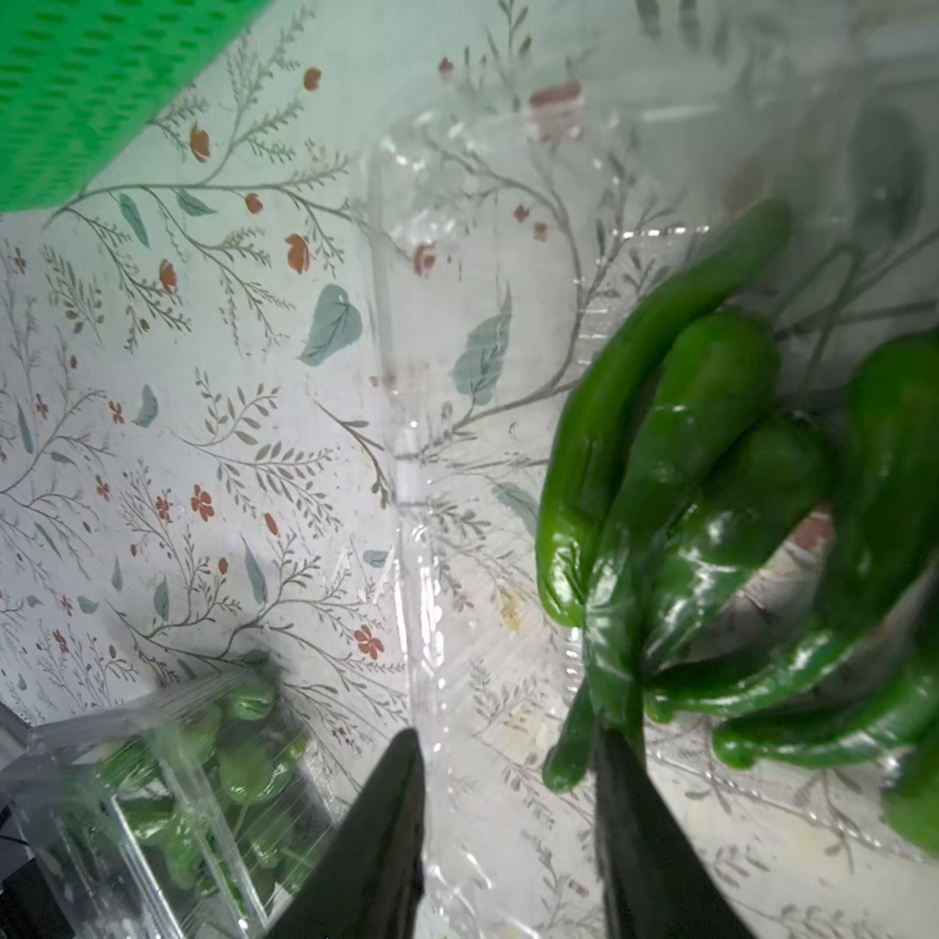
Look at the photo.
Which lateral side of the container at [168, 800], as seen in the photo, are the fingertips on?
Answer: right
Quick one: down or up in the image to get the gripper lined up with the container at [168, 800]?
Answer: down
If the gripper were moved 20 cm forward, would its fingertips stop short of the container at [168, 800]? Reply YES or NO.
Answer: NO
